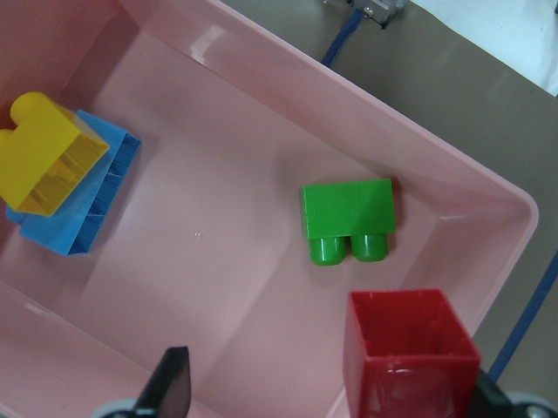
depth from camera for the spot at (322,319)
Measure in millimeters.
around 313 mm
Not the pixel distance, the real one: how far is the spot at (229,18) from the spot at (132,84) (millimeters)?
around 126 mm
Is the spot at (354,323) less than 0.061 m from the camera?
nope
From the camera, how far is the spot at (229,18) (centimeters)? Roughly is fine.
around 22 cm
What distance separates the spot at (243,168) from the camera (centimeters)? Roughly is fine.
around 31 cm
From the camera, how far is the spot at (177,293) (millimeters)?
around 310 mm
